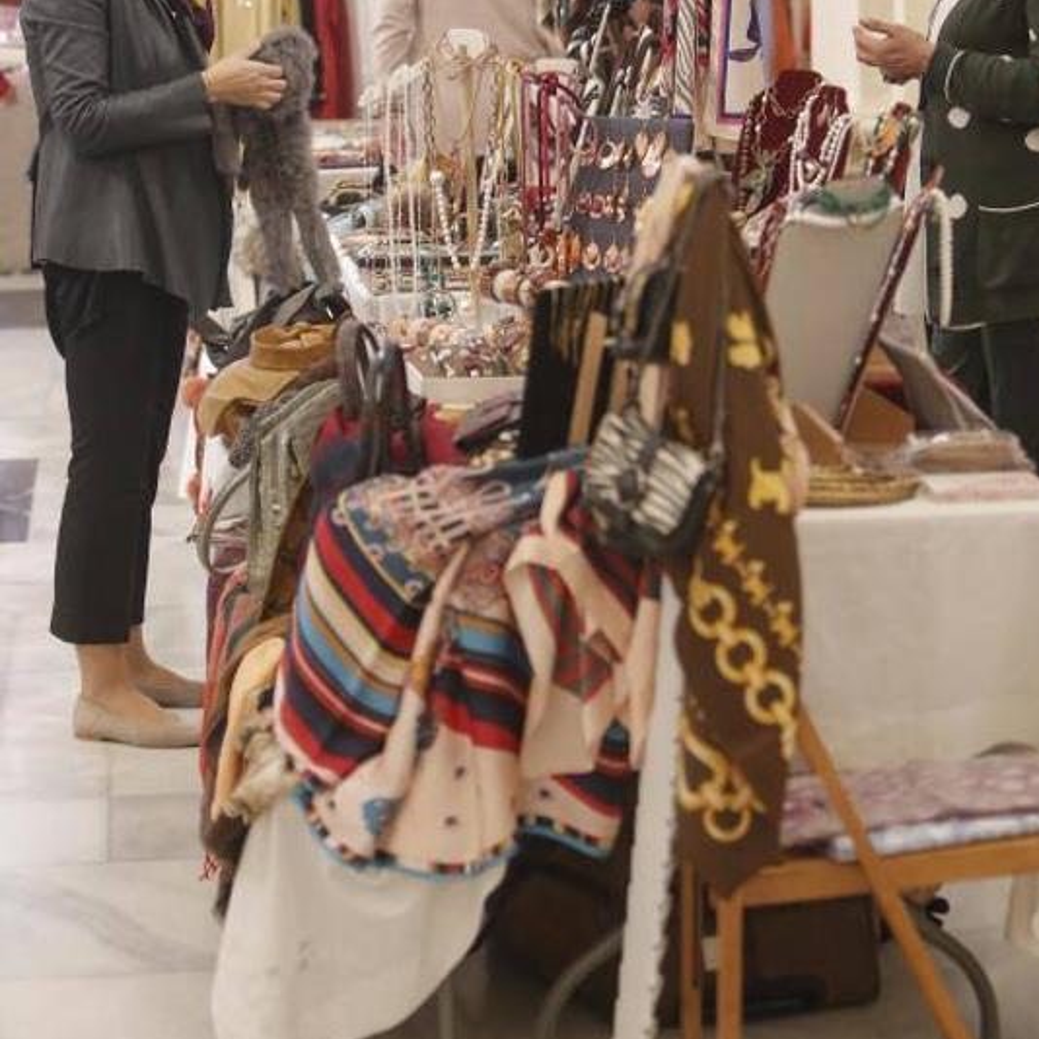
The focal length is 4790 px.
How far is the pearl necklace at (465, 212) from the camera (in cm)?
824.0
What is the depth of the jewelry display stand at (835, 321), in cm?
607.7
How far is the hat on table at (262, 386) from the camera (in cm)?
766.2
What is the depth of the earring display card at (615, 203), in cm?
729.0
